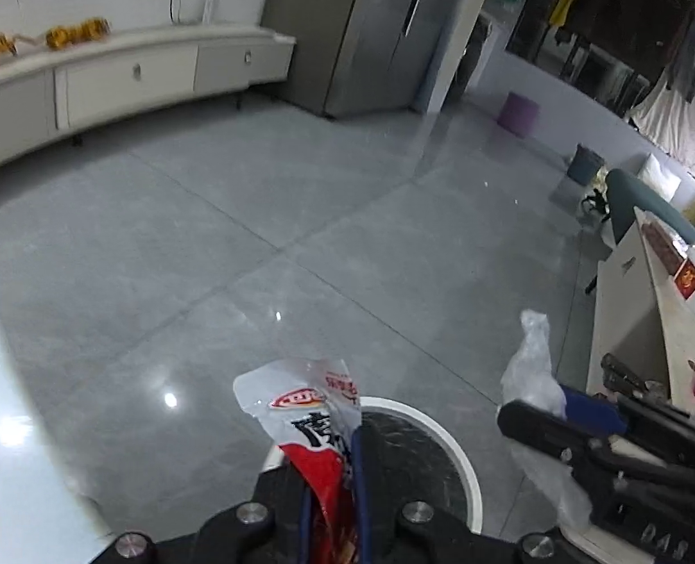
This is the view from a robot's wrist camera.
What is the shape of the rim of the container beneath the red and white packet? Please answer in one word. Round
The counter at (662, 319) vs the round white trash bin at (463, 479), which is nearer the lens? round white trash bin
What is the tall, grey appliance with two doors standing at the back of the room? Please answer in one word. Refrigerator
Check the photo: how much farther is the point at (147, 200) than the point at (197, 431)? Measure in inches. Just the number. 17.2
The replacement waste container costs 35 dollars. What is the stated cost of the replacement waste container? The replacement waste container costs 35 dollars.
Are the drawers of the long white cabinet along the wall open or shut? The drawers of the long white cabinet are shut.
